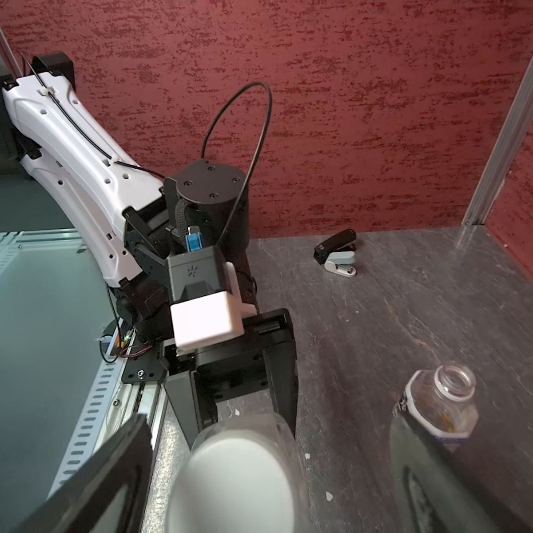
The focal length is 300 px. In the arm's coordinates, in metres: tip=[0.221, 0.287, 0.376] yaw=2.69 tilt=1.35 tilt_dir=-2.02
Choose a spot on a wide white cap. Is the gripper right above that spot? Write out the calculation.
Wide white cap: pixel (233, 480)
Where the gripper would land: (268, 433)
Error right in the picture ≈ -0.011 m
Error up in the picture ≈ -0.012 m
Picture right, in the arm's axes = (cos(yaw), sin(yaw)) = (cos(2.69), sin(2.69)) = (-0.900, 0.436)
Picture up, in the arm's axes = (-sin(yaw), cos(yaw)) = (-0.436, -0.900)
Move = error right × picture right + error up × picture up = -0.011 × (-0.900, 0.436) + (-0.012) × (-0.436, -0.900) = (0.015, 0.006) m
Goal = tip + move = (0.221, 0.287) + (0.015, 0.006) = (0.236, 0.293) m
Distance to move = √(0.015² + 0.006²) = 0.016 m
Lined up (within 0.02 m)? 0.016 < 0.02, so yes
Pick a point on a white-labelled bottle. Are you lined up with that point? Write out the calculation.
White-labelled bottle: pixel (441, 405)
Where the gripper would land: (268, 433)
Error right in the picture ≈ 0.152 m
Error up in the picture ≈ 0.092 m
Picture right, in the arm's axes = (cos(yaw), sin(yaw)) = (cos(2.69), sin(2.69)) = (-0.900, 0.436)
Picture up, in the arm's axes = (-sin(yaw), cos(yaw)) = (-0.436, -0.900)
Move = error right × picture right + error up × picture up = 0.152 × (-0.900, 0.436) + 0.092 × (-0.436, -0.900) = (-0.177, -0.017) m
Goal = tip + move = (0.221, 0.287) + (-0.177, -0.017) = (0.044, 0.270) m
Distance to move = √((-0.177)² + (-0.017)²) = 0.178 m
Lined up (within 0.02 m)? 0.178 ≥ 0.02, so no
